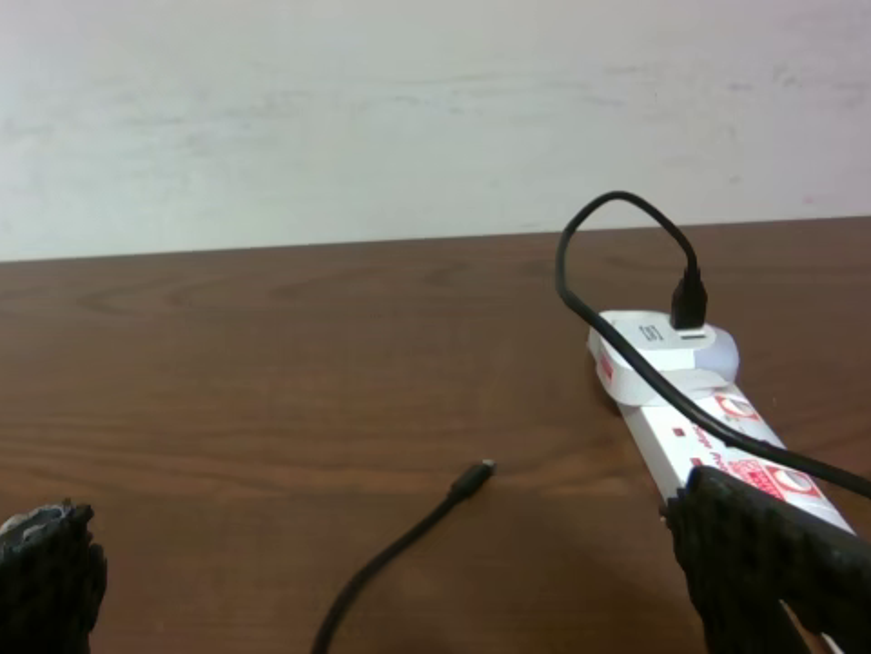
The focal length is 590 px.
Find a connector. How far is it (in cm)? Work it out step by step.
Position in the image: (690, 298)
Opposite edges: (689, 269), (689, 327)
Size in the image = 327 - 269 = 58 px
True size ~ 3.2 cm
Distance = focal length * true size / size in the image = 590 * 3.2 / 58 = 32.6 cm
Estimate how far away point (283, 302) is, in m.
0.514
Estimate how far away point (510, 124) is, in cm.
54.8
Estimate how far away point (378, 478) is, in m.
0.328
